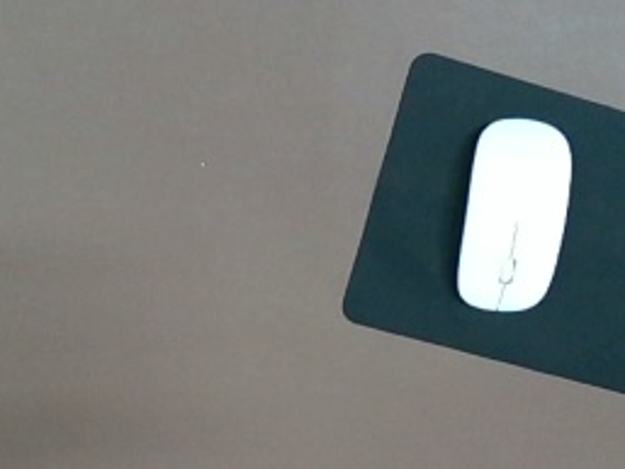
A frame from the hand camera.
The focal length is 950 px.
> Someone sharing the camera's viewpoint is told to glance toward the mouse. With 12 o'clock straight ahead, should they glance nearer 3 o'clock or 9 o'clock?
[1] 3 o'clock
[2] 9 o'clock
[1] 3 o'clock
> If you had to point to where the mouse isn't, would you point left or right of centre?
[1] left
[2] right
[1] left
